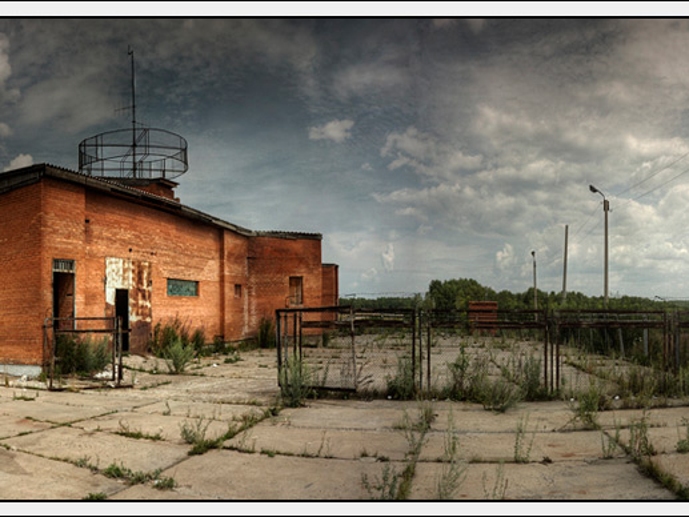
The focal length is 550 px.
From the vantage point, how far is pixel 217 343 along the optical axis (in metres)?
21.5

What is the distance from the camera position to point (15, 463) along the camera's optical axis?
563 cm

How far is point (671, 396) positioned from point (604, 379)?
1.83 metres

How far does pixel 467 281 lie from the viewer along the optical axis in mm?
56648

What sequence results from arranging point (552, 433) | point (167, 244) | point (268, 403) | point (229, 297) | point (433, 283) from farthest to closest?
point (433, 283), point (229, 297), point (167, 244), point (268, 403), point (552, 433)

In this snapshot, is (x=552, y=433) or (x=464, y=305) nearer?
(x=552, y=433)

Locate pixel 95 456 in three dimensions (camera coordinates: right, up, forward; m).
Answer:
(-2.75, -2.18, 5.86)

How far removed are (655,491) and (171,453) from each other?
470cm

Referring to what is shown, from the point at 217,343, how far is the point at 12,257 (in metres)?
9.27

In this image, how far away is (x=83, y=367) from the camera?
13.0m

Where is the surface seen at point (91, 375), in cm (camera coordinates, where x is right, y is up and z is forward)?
(-602, -277, 1263)

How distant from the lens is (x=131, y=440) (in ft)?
21.6

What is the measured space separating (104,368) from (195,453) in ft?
27.6

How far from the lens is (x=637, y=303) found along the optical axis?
107 feet

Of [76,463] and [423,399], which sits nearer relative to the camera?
[76,463]

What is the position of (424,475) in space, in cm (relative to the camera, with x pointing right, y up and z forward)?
(74, -205, 525)

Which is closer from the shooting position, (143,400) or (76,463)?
(76,463)

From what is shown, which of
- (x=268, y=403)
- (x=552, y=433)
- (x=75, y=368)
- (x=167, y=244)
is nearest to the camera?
(x=552, y=433)

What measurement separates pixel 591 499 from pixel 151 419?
19.2 ft

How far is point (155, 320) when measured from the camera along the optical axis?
1746 centimetres

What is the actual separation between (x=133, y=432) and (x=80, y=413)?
2.08m

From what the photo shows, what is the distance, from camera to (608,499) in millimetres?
4728

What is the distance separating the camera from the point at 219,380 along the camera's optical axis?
1270 centimetres
